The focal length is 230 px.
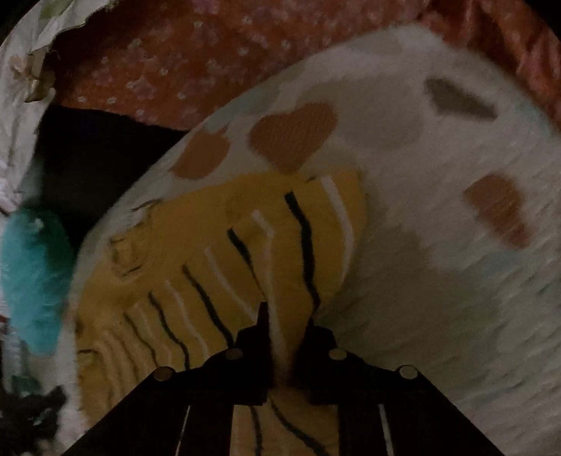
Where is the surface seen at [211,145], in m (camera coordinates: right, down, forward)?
(-0.083, -0.100, 0.258)

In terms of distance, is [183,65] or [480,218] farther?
[183,65]

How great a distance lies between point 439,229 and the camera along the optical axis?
12.3cm

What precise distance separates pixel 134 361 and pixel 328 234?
0.21 metres

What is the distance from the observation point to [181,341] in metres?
0.15

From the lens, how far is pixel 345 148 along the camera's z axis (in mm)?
172

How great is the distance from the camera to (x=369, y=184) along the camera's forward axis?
0.15m

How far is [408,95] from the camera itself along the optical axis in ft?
0.55

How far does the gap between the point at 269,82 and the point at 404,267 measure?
276 mm

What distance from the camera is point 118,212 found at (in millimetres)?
335

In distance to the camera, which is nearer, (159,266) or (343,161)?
(343,161)

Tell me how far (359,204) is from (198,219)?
130 millimetres

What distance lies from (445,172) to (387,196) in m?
0.05

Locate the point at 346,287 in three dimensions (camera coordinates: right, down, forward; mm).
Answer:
(41, 36, 136)

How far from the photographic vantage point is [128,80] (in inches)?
8.63

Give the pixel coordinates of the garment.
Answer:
(211, 245)

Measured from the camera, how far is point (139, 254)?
220mm

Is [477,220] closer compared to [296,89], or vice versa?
[477,220]
